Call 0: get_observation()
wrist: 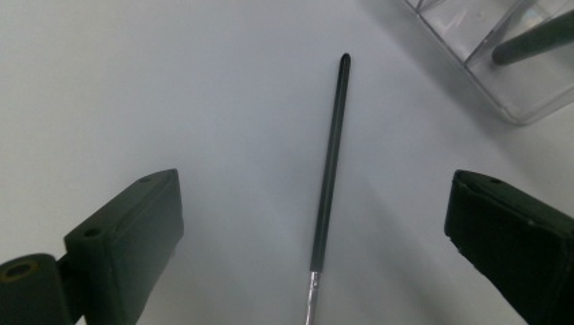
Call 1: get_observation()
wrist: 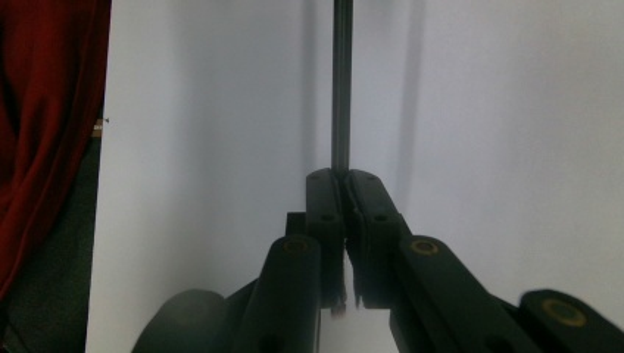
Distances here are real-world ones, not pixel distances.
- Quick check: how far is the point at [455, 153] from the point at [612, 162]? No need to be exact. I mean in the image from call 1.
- From the point at [455, 153] to the point at [612, 162] it is 7 centimeters.
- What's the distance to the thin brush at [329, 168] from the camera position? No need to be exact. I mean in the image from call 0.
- By my estimate, the thin brush at [329, 168] is 15 centimeters from the camera.
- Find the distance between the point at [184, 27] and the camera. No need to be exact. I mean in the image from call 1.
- The point at [184, 27] lies at roughly 15 centimeters from the camera.
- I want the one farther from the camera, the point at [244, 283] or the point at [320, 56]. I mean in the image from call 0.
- Of the point at [244, 283] and the point at [320, 56], the one sitting further away is the point at [320, 56].
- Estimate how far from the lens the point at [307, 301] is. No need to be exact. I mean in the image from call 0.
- Measured from the camera, the point at [307, 301] is 13 centimeters away.
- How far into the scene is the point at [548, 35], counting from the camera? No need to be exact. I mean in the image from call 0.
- The point at [548, 35] has a depth from the camera of 11 centimeters.
